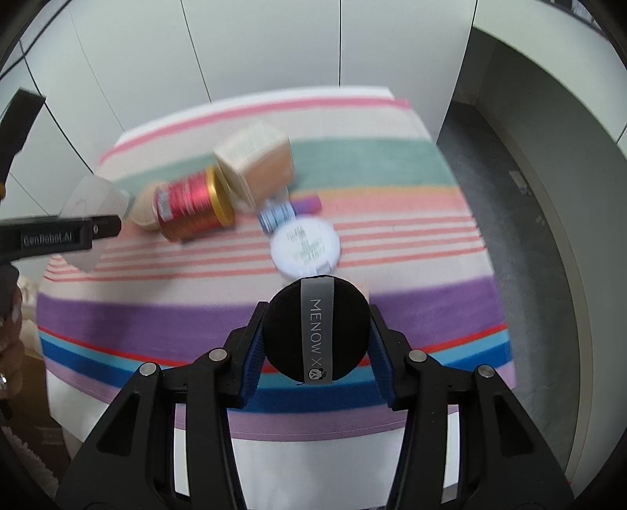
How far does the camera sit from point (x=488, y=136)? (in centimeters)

approx. 99.7 centimeters

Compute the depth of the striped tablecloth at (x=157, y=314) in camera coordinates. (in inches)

approx. 7.2 inches

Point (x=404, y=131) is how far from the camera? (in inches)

approx. 11.2 inches

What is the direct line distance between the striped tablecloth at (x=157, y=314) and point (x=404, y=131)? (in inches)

approx. 14.1 inches

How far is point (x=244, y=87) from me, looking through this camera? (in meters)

approx. 0.680 meters

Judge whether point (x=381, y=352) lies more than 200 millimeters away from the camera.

no

